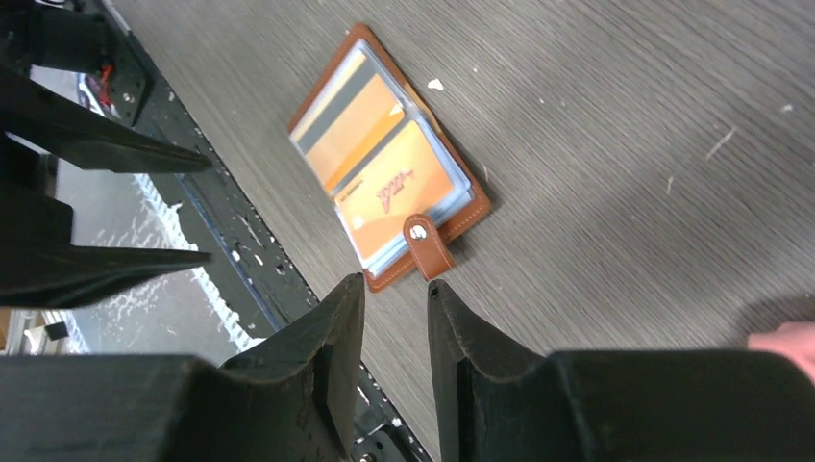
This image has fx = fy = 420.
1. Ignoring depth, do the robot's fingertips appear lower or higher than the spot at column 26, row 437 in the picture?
The robot's fingertips are higher in the picture.
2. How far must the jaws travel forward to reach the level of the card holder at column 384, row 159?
The card holder at column 384, row 159 is 13.2 centimeters ahead.
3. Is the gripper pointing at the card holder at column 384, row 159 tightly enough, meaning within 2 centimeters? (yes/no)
No
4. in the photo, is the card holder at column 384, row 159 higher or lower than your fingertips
In the photo, the card holder at column 384, row 159 appears higher than the fingertips.
